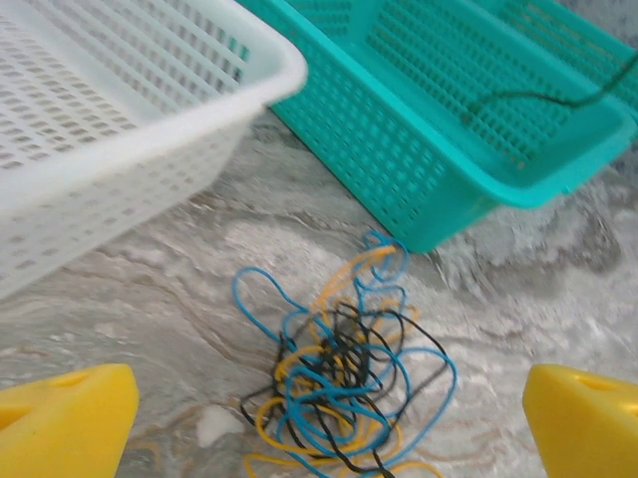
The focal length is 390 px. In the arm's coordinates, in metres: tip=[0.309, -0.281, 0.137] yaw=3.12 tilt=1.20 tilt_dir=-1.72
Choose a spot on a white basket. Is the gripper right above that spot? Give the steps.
White basket: at (151, 134)
Where the gripper would land: below the image
Error right in the image ≈ -0.067 m
Error up in the image ≈ 0.093 m
Image right, in the arm's axes = (cos(yaw), sin(yaw)) = (cos(3.12), sin(3.12)) = (-1.000, 0.022)
Image up, in the arm's axes = (-sin(yaw), cos(yaw)) = (-0.022, -1.000)
Move = error right · image right + error up · image up = -0.067 · (-1.000, 0.022) + 0.093 · (-0.022, -1.000) = (0.065, -0.094) m
Goal = tip + move = (0.309, -0.281) + (0.065, -0.094) = (0.374, -0.375) m
Length of the move = √(0.065² + (-0.094)²) = 0.114 m
Lined up (within 0.02 m)? 0.114 ≥ 0.02, so no
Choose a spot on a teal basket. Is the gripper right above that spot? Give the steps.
Teal basket: at (379, 149)
Where the gripper would land: below the image
Error right in the image ≈ 0.053 m
Error up in the image ≈ 0.188 m
Image right, in the arm's axes = (cos(yaw), sin(yaw)) = (cos(3.12), sin(3.12)) = (-1.000, 0.022)
Image up, in the arm's axes = (-sin(yaw), cos(yaw)) = (-0.022, -1.000)
Move = error right · image right + error up · image up = 0.053 · (-1.000, 0.022) + 0.188 · (-0.022, -1.000) = (-0.057, -0.187) m
Goal = tip + move = (0.309, -0.281) + (-0.057, -0.187) = (0.252, -0.468) m
Length of the move = √((-0.057)² + (-0.187)²) = 0.195 m
Lined up (within 0.02 m)? 0.195 ≥ 0.02, so no
